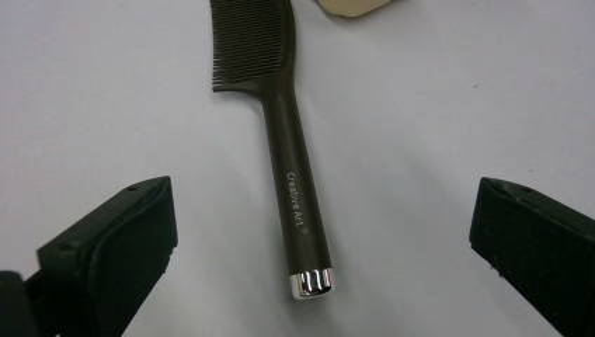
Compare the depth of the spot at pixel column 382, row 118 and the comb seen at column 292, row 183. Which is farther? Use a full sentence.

In this photo, of the spot at pixel column 382, row 118 and the comb seen at column 292, row 183, the more distant one is the spot at pixel column 382, row 118.

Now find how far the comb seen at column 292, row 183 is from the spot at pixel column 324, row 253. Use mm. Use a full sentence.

The distance from the spot at pixel column 324, row 253 to the comb seen at column 292, row 183 is 34mm.

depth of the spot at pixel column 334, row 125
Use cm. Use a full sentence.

The spot at pixel column 334, row 125 has a depth from the camera of 17.1cm.

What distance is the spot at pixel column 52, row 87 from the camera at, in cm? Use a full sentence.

The spot at pixel column 52, row 87 is at a depth of 17.2cm.

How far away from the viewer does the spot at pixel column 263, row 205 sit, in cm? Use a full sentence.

In this image, the depth of the spot at pixel column 263, row 205 is roughly 15.3cm.

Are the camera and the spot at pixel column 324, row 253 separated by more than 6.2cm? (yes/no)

Yes

